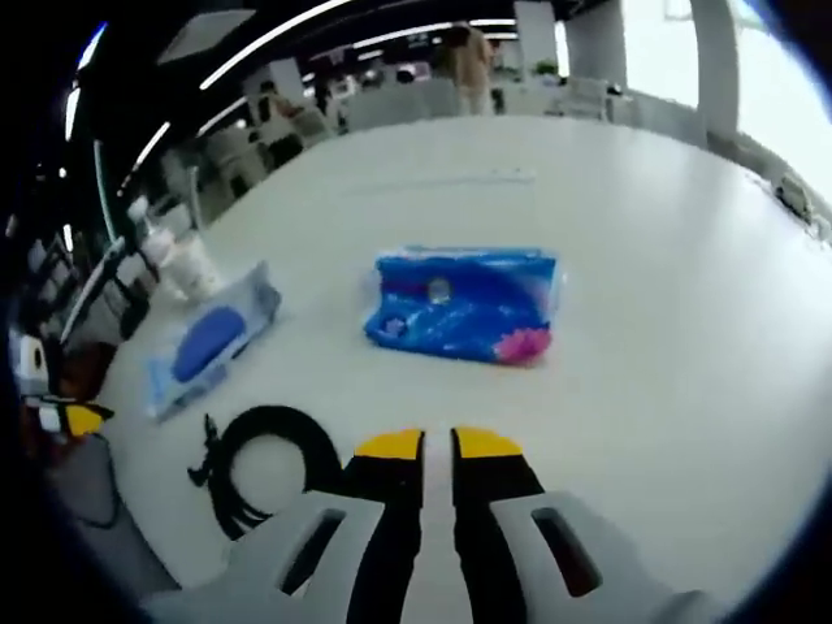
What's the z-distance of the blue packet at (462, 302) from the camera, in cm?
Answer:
about 19.6cm
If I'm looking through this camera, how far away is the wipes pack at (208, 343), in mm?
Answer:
about 211mm
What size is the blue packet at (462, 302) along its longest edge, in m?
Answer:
about 0.123m
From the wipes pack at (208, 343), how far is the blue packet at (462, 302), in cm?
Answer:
about 24.7cm
